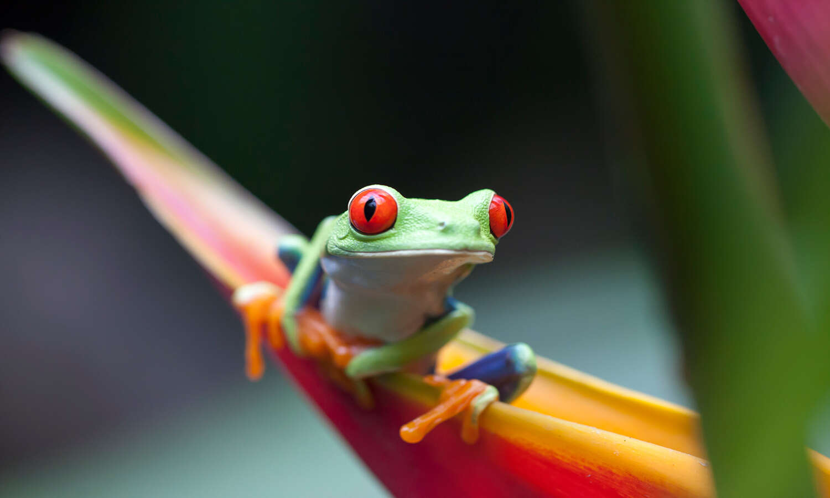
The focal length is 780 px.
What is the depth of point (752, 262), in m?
0.033
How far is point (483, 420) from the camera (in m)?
0.068
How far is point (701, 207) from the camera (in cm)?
3.3
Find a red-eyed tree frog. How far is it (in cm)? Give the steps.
Pixel: (393, 287)
Opposite edges: (242, 287), (530, 349)
Size in pixels = sqrt((530 - 242)^2 + (349 - 287)^2) = 295 px
Real size ≈ 3.1 cm
Depth = focal length * real size / size in pixels = 780 * 3.1 / 295 = 8.2 cm
